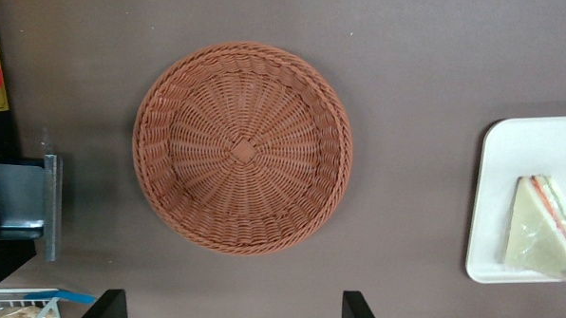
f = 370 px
| Vertical direction from the tool axis to the basket near (244, 140) in wrist view | up |
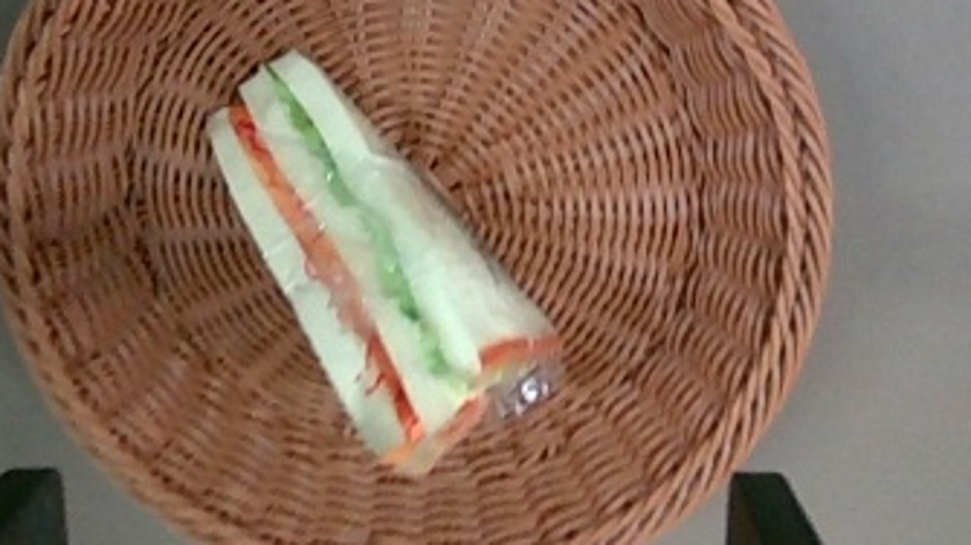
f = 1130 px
| Vertical direction from the tool axis to the basket near (534, 18) in wrist view | up |
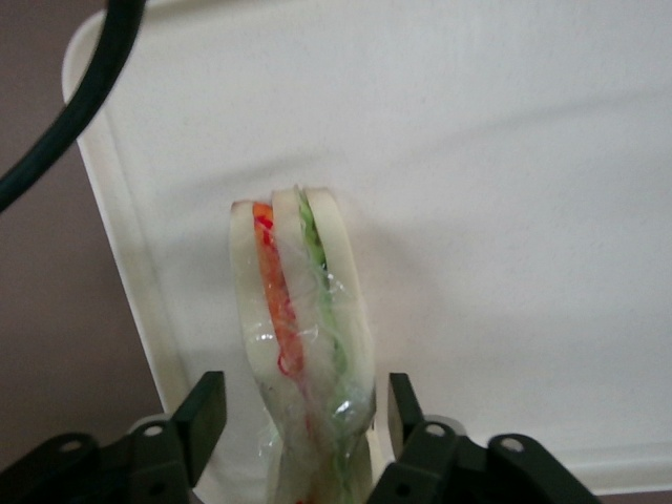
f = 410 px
| Vertical direction from the tool axis to the tray near (486, 139) in wrist view | up |
